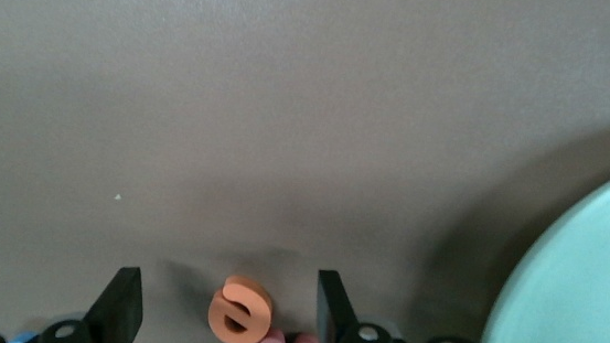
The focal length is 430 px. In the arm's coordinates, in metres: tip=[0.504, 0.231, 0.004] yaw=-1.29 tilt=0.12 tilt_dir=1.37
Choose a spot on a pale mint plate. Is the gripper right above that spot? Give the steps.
Pale mint plate: at (547, 331)
Spot straight below the gripper: (234, 283)
Offset right in the image ≈ 0.119 m
Offset up in the image ≈ -0.014 m
Image right, in the arm's axes = (cos(yaw), sin(yaw)) = (cos(-1.29), sin(-1.29)) = (0.277, -0.961)
Image up, in the arm's axes = (-sin(yaw), cos(yaw)) = (0.961, 0.277)
Move = offset right · image right + offset up · image up = 0.119 · (0.277, -0.961) + (-0.014) · (0.961, 0.277) = (0.020, -0.118) m
Target = tip + move = (0.504, 0.231) + (0.020, -0.118) = (0.524, 0.113) m
Distance to move = √(0.020² + (-0.118)²) = 0.120 m
Lined up (within 0.02 m)? 0.120 ≥ 0.02, so no
